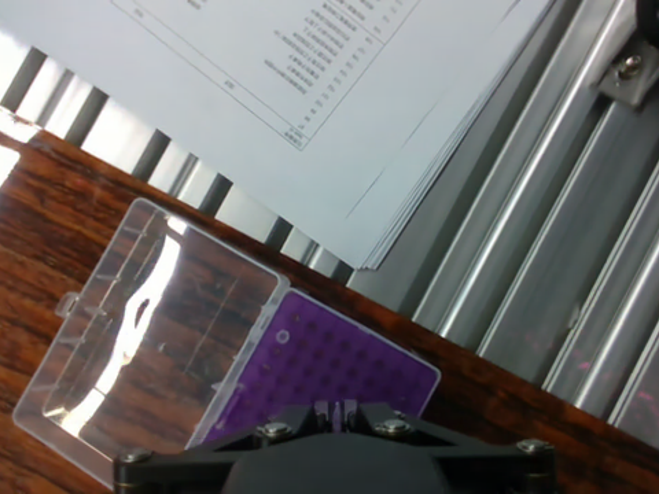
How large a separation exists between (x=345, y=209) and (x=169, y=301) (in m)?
0.104

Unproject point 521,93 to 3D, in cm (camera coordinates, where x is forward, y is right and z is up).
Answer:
(33.3, 10.4, 8.3)

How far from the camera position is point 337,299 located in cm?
33.1

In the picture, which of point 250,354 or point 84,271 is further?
point 84,271

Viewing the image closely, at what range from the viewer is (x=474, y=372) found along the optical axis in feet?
1.075

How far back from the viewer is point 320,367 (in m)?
0.284

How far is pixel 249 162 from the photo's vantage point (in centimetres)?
33.2

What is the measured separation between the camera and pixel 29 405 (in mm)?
318

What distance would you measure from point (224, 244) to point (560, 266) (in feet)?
0.590

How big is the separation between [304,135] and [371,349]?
0.400ft

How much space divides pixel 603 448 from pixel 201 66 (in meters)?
0.294

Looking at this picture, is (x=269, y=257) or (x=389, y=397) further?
(x=269, y=257)

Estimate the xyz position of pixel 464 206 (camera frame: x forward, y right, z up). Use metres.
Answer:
(0.333, 0.073, 0.022)

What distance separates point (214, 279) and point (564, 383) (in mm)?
194

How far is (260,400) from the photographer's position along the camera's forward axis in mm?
284

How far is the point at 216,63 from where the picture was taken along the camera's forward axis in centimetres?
33.4

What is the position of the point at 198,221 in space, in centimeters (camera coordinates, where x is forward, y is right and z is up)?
(33.3, -7.0, 1.4)

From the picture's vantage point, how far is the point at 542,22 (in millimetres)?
333

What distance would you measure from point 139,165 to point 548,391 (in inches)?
9.79

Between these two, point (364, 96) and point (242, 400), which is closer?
point (242, 400)

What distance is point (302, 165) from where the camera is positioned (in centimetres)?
33.2
